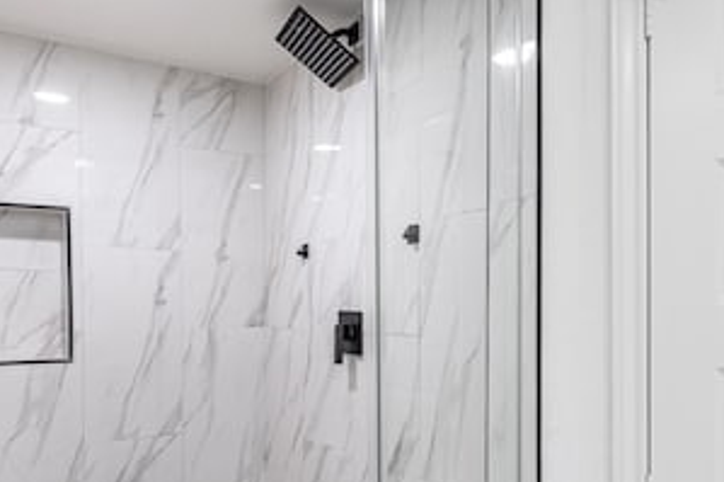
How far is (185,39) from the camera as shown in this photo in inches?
85.3

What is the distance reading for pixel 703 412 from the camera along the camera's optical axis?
1.13 meters

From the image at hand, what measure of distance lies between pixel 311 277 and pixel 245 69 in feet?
2.54

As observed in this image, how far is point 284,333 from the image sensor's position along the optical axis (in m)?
2.37

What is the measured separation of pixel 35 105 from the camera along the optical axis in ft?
6.99

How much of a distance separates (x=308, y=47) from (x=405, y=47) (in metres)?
0.86

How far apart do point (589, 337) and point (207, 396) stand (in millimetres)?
1541

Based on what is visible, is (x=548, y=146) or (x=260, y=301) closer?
(x=548, y=146)

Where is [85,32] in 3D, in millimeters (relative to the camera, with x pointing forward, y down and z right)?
(2122, -629, -844)

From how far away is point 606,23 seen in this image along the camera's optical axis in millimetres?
1269

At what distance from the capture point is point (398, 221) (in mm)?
1117

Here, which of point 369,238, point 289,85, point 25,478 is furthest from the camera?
point 289,85

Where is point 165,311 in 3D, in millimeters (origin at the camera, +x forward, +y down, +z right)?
(2308, 253, -681)

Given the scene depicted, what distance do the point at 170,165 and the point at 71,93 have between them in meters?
0.37

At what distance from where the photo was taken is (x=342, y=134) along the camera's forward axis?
2.05 metres

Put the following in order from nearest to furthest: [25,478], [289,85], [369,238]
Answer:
[369,238]
[25,478]
[289,85]

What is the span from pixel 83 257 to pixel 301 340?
76 cm

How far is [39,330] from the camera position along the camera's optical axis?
6.92 ft

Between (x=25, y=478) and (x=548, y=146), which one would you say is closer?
(x=548, y=146)

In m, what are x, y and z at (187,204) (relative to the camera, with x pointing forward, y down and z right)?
(2.38, -0.12, -0.61)

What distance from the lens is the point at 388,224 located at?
1102 mm

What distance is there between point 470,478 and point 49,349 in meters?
1.54

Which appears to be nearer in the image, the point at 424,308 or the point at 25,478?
the point at 424,308
